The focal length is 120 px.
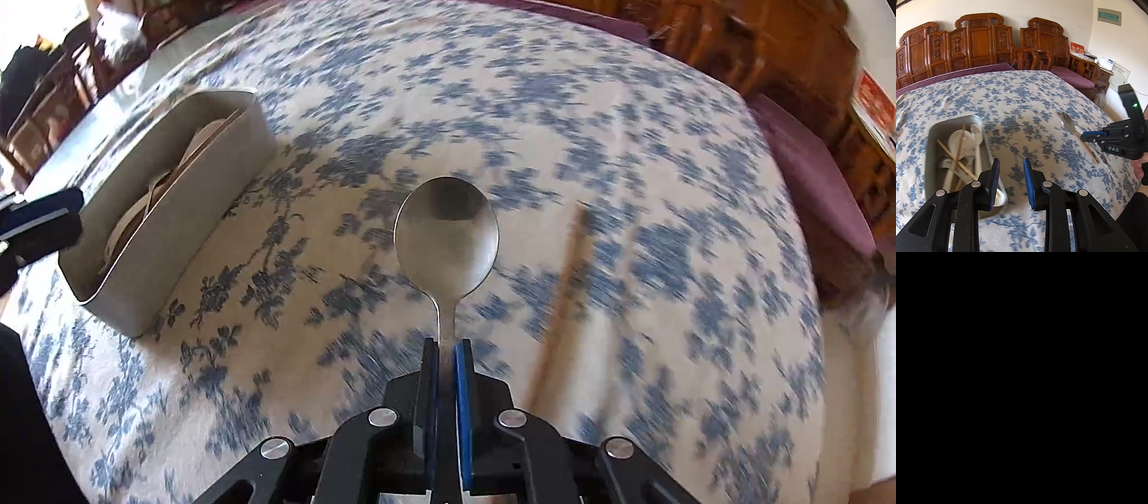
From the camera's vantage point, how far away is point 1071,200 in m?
0.064

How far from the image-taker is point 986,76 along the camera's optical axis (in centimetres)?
57.5

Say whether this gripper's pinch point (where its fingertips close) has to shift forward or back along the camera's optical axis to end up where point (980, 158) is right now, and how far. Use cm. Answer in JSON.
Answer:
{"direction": "forward", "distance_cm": 9.0}

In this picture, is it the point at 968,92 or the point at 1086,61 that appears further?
the point at 1086,61

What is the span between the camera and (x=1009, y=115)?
1.146 feet

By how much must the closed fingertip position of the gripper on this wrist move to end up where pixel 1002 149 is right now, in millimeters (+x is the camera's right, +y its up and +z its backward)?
(-32, -11, -130)

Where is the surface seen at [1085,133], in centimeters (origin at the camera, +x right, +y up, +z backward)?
(14.2, -1.6, -24.0)

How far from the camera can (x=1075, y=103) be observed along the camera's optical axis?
45.9cm

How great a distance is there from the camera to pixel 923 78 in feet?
2.876

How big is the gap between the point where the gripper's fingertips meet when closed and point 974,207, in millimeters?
78

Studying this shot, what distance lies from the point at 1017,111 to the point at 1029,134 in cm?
9.9

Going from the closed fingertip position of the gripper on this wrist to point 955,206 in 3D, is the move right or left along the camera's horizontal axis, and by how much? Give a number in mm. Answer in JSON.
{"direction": "left", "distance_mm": 32}

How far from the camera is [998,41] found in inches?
40.80

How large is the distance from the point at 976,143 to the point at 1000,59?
1.203 metres

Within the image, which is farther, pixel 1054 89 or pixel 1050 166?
pixel 1054 89

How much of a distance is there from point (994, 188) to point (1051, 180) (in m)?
0.168

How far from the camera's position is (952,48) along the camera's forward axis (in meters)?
0.879

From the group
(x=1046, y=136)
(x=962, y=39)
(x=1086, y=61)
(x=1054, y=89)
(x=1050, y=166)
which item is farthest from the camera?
(x=1086, y=61)

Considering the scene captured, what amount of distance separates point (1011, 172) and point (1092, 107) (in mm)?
449

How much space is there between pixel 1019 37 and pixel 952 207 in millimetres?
1531

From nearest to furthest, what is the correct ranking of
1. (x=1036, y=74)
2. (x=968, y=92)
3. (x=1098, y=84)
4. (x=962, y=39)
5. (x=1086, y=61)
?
(x=968, y=92)
(x=1036, y=74)
(x=962, y=39)
(x=1086, y=61)
(x=1098, y=84)

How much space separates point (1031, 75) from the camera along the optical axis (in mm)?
636

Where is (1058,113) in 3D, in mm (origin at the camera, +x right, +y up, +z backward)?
(122, 42, -385)

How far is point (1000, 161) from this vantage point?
0.771ft

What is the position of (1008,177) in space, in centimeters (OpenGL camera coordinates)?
(-2.4, -9.8, -21.1)

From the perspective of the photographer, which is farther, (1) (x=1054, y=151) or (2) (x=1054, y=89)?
(2) (x=1054, y=89)

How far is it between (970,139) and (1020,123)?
14.2 cm
